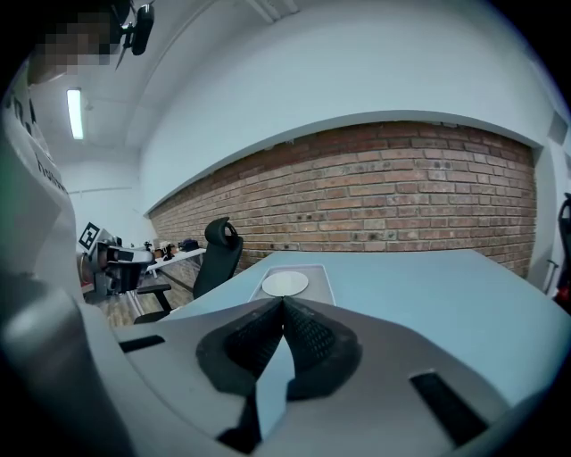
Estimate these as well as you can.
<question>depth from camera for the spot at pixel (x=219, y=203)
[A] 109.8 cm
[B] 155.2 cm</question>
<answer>[A]</answer>
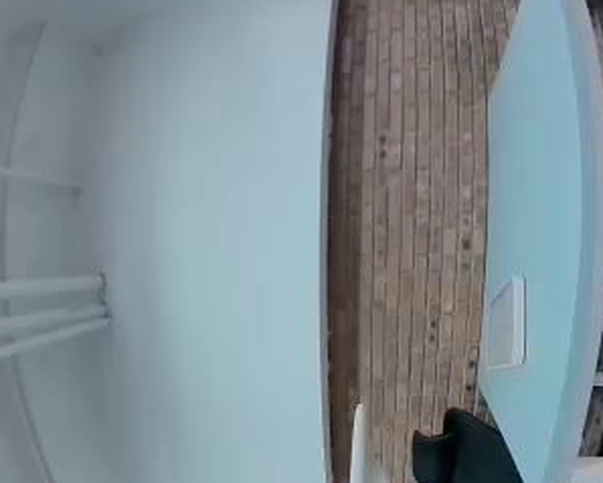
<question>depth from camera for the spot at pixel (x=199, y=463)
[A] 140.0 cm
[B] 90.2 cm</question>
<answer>[A]</answer>
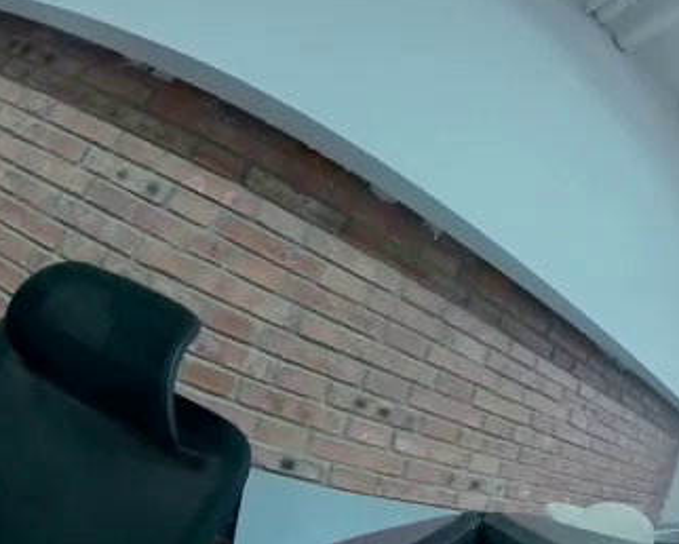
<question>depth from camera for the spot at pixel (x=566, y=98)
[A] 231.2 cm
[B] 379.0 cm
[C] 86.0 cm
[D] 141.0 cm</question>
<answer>[C]</answer>
